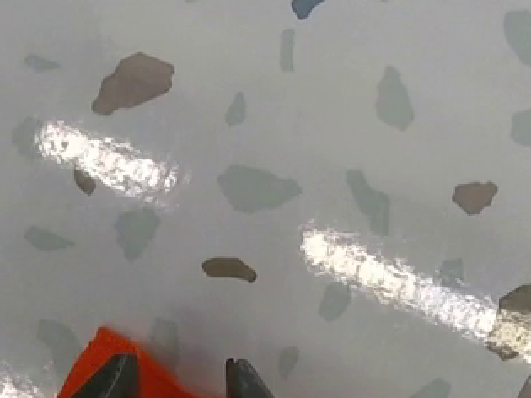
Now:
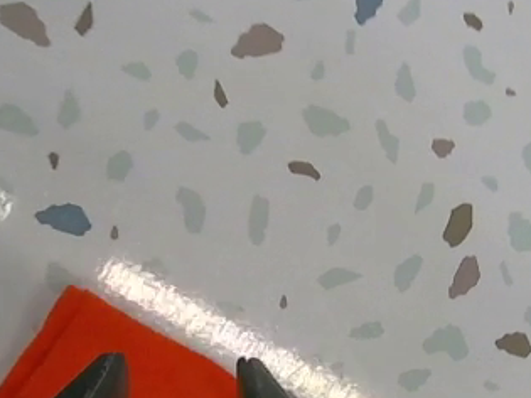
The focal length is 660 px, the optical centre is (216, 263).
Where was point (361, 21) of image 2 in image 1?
[304, 11]
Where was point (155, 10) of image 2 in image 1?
out of view
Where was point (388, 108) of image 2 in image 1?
[366, 148]
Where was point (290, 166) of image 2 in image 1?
[206, 266]
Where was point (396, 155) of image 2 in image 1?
[388, 223]
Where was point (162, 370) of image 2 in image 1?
out of view
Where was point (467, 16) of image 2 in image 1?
out of view
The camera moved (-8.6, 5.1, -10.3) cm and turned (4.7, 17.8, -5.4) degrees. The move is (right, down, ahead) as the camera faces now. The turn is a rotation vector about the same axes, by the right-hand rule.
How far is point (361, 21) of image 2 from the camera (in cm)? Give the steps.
Same point in image 1: (304, 11)
Lens distortion: small
With the camera's turn undone = (304, 11) rotated by (-4.7, -17.8, 5.4) degrees = (118, 71)
Parallax in x = 118 - 361 = -243 px
Pixels from centre = 118 - 216 = -98 px
Depth = (focal length * move right - pixels from centre * move ahead) / parallax = (660 * (-8.6) - (-98) * (-10.3)) / (-243) = (-5676 - 1009.4) / (-243) = -6685.4 / (-243) = 27.5 cm
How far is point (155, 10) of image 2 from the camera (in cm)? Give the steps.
Same point in image 1: out of view, so can't triangulate
Estimated depth: about 25.1 cm
